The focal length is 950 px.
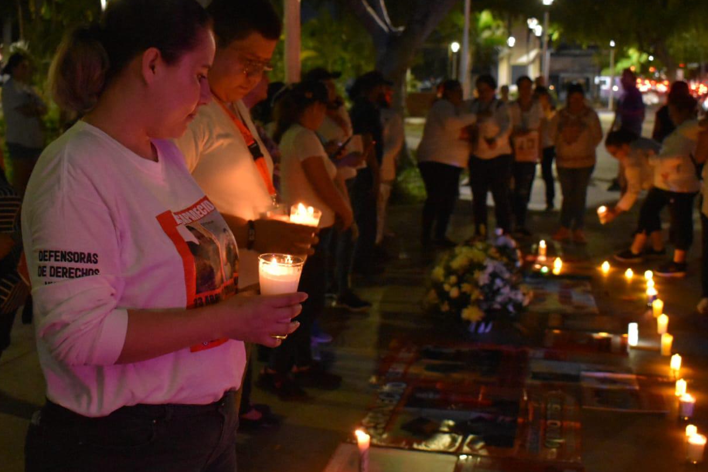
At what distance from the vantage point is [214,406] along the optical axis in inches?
84.1

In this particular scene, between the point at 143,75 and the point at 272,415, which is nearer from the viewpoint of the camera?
the point at 143,75

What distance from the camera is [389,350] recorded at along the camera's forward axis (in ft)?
22.8

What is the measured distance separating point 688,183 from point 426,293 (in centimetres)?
340

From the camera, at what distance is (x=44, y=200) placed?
6.09 ft

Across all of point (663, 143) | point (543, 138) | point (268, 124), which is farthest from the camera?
point (543, 138)

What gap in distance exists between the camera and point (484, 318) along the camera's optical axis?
7352 millimetres

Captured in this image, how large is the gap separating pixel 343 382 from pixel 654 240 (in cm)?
583

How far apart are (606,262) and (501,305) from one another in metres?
2.74

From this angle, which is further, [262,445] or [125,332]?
[262,445]

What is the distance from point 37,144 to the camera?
1065 cm

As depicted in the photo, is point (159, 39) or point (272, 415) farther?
point (272, 415)

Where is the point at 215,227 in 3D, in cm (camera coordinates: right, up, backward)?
(-31, 2, -211)

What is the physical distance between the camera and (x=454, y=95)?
36.0 ft

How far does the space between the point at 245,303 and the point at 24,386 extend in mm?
4484

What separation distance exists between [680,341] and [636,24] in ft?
52.6

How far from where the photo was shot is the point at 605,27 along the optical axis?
2284 centimetres

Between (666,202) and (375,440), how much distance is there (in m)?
6.24

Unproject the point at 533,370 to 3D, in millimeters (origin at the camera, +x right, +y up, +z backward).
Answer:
(1214, -913, -6520)

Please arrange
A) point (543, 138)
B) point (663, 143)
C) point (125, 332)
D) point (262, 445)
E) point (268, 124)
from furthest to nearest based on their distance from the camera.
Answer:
point (543, 138) > point (663, 143) > point (268, 124) > point (262, 445) > point (125, 332)

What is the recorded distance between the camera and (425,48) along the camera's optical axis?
5850cm

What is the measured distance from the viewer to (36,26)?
1405 centimetres

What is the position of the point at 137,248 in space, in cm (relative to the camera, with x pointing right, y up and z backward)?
(-44, -3, -191)
